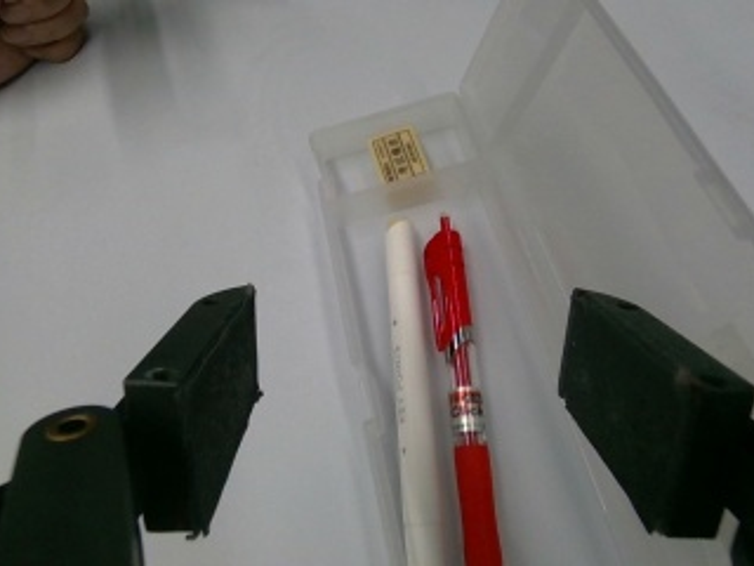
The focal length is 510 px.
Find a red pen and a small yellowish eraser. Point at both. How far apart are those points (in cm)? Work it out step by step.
Red pen: pixel (463, 399), depth ≈ 17.7 cm
Small yellowish eraser: pixel (399, 154), depth ≈ 23.2 cm
Difference across the image ≈ 10.0 cm
Depth difference = 23.2 - 17.7 = 5.5 cm
Total distance = √(difference across the image² + depth difference²) = √(10.0² + 5.5²) = 11.4 cm
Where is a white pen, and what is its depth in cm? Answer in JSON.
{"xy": [411, 390], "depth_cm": 18.2}
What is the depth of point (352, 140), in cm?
24.9
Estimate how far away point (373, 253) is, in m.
0.226
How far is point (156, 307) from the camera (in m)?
0.235
